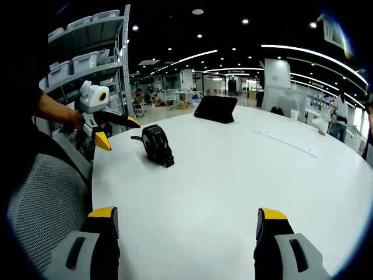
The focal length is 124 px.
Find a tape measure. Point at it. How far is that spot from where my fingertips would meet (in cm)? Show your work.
Where the fingertips would meet: at (191, 204), depth ≈ 12.5 cm
Tape measure: at (156, 143), depth ≈ 27.6 cm
Forward = object depth − fingertip depth = 27.6 − 12.5 = 15.1 cm
Right of the fingertips ≈ -7.8 cm
Down from the fingertips ≈ -7.1 cm
Total distance = √(forward² + right² + down²) = √(15.1² + (-7.8)² + (-7.1)²) = 18.4 cm
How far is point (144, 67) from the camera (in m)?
4.416
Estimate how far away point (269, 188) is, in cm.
19.9
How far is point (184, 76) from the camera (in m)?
4.849
